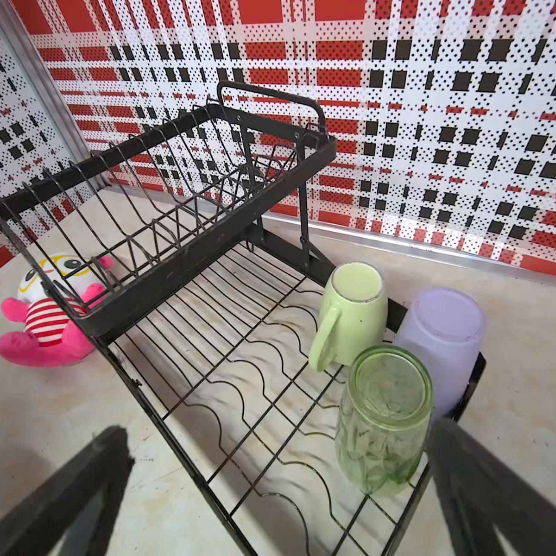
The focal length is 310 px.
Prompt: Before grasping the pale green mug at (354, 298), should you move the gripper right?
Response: Yep.

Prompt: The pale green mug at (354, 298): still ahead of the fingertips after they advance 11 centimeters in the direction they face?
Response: Yep.

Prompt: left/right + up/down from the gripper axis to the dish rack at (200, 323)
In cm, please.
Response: left by 11.9, down by 18.8

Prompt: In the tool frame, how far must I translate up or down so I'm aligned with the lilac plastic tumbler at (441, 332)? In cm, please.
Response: down by 7.5

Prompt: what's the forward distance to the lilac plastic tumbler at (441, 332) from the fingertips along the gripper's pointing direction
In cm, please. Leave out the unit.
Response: 15.7

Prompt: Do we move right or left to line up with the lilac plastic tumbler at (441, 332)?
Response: right

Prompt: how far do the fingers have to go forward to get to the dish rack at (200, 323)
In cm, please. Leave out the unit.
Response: 33.2

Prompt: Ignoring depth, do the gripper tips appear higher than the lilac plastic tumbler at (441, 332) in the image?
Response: Nope.

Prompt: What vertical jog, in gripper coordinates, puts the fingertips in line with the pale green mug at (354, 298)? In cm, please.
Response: down by 8.4

